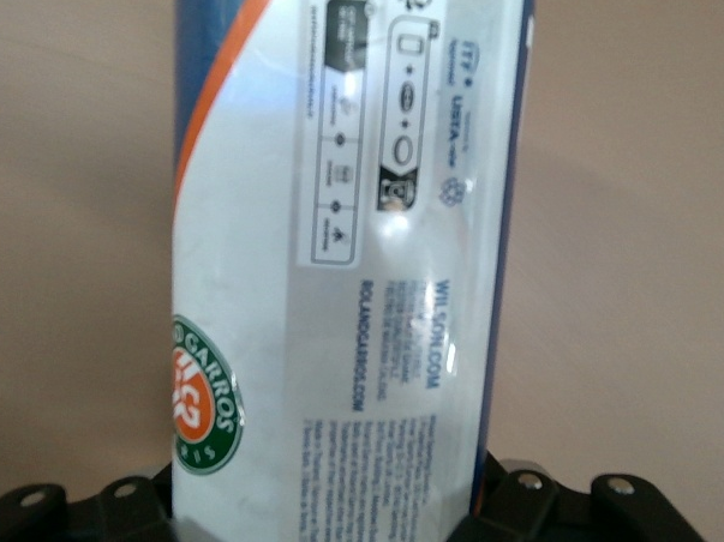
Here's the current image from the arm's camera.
Input: What lateral correction lines the TCP up with the can at [345, 266]?
Output: For the can at [345, 266]: 0.6cm right.
Input: Figure out if the end effector must move up or down in its own image frame to point at the can at [345, 266].
Output: Move up in the image.
